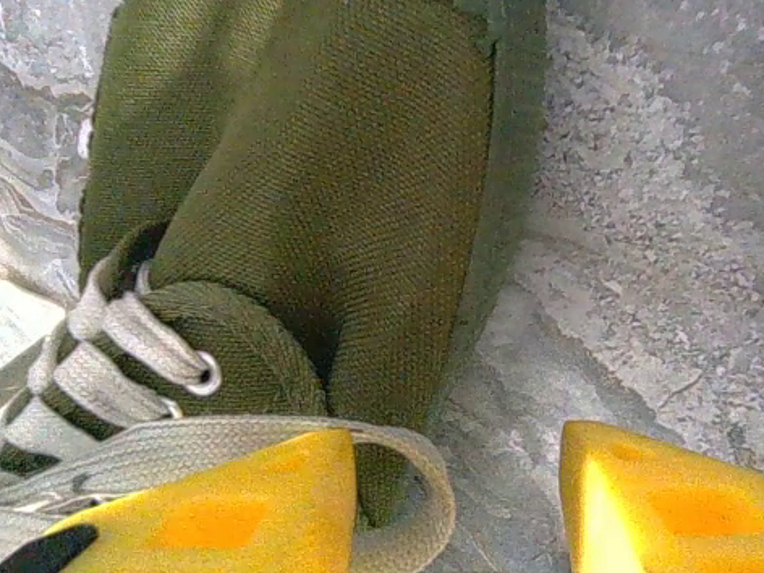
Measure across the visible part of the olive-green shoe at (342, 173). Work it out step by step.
Physical size ≈ 9.1 cm
Edges: (98, 107), (520, 221)
Size in pixels = sqrt((520 - 98)^2 + (221 - 107)^2) = 437 px
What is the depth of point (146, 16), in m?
0.121
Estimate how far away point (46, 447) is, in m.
0.108
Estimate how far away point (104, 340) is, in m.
0.110
